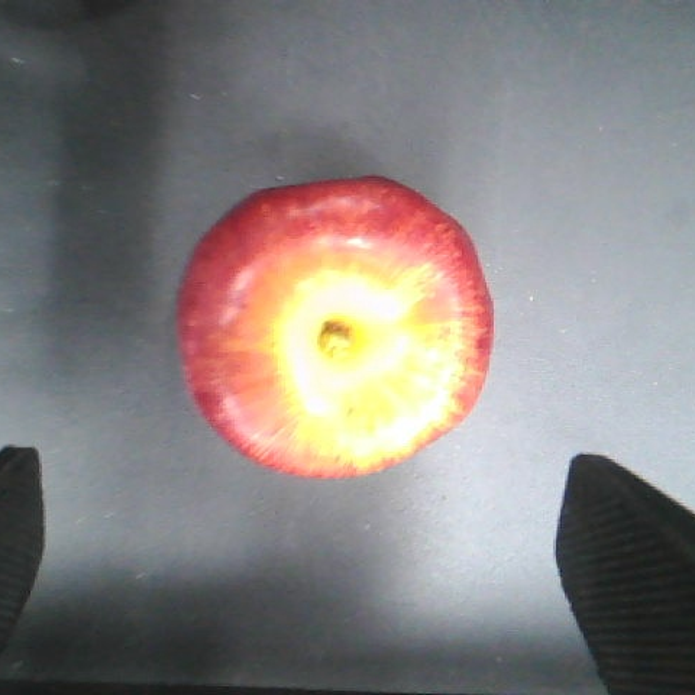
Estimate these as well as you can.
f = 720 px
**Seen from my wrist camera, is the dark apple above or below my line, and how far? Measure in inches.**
Looks like 0.7 inches up.

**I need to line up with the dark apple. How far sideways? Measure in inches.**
Looks like 0.2 inches right.

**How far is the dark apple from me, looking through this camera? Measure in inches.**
Roughly 6.1 inches.

